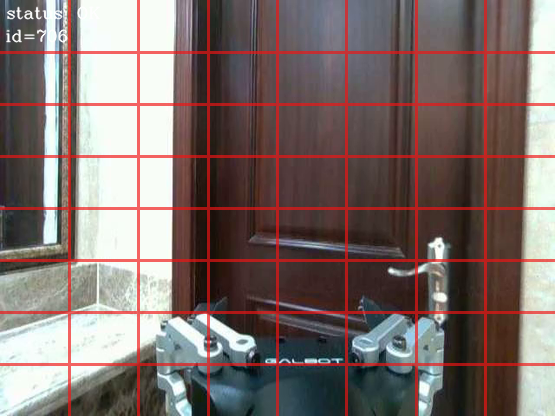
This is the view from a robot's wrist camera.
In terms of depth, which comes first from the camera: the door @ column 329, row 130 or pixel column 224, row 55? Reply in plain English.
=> The door @ column 329, row 130 is closer.
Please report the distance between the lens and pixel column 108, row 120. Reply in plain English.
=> 39.3 in, roughly.
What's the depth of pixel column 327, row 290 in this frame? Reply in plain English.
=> Close to 29.3 in.
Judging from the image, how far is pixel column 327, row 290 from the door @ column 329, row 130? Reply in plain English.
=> Best guess: 12.4 in.
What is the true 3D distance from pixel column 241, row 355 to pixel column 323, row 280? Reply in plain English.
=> They're about 25.1 in apart.
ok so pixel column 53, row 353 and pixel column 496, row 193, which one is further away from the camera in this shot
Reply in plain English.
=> Pixel column 53, row 353, by depth.
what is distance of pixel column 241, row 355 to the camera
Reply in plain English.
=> Roughly 5.1 in from the viewpoint.
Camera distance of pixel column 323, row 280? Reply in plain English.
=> 29.5 in from the camera.
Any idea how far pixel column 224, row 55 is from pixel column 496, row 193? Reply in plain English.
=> About 30.0 in apart.
